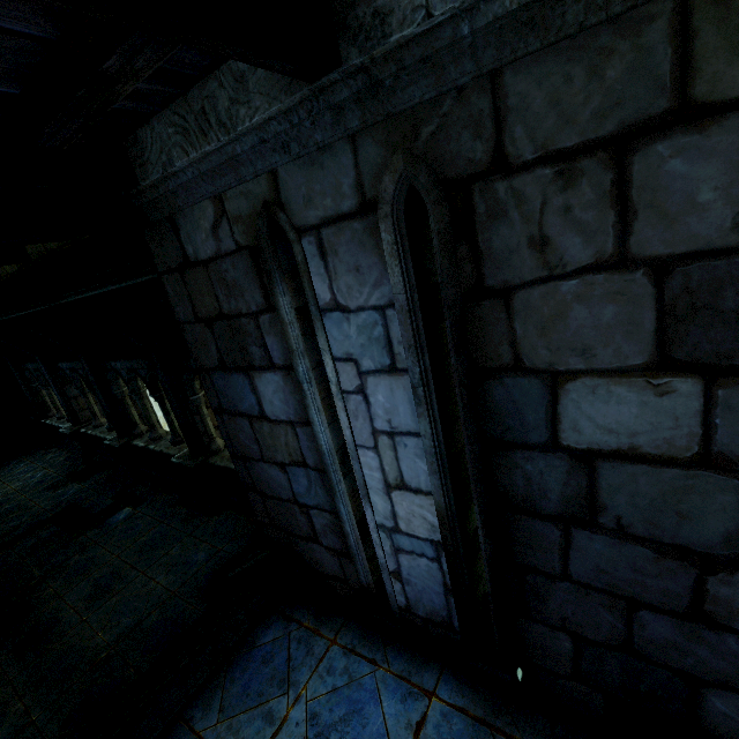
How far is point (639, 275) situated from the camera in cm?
147

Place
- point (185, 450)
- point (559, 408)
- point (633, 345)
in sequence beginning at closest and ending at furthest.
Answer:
point (633, 345)
point (559, 408)
point (185, 450)

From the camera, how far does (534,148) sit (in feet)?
4.88

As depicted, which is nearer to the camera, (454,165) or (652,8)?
(652,8)

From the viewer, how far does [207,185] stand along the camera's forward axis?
2.49 meters

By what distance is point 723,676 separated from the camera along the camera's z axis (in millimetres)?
1938

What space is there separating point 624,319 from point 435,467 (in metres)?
1.35

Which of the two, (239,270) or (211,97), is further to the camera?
(239,270)

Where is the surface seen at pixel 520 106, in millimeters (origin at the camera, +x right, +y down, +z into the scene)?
(595, -1038, 1460)

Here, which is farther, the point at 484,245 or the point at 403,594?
the point at 403,594

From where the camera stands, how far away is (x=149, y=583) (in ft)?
19.4

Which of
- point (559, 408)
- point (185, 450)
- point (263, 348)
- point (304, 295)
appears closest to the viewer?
point (559, 408)

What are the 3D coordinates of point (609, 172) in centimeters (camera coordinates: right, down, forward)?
(91, -75, 140)

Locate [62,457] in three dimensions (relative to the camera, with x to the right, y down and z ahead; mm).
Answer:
(-9846, 2837, 11867)

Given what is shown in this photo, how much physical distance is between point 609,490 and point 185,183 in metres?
3.17

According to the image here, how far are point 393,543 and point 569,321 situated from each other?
2209mm

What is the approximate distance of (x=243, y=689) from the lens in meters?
3.23

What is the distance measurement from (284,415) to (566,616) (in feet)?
7.84

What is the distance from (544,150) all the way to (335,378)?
1712 millimetres

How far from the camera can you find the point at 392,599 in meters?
3.26

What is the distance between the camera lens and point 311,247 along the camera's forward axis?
88.9 inches

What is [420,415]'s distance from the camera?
2.30 metres

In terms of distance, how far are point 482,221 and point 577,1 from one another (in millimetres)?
744
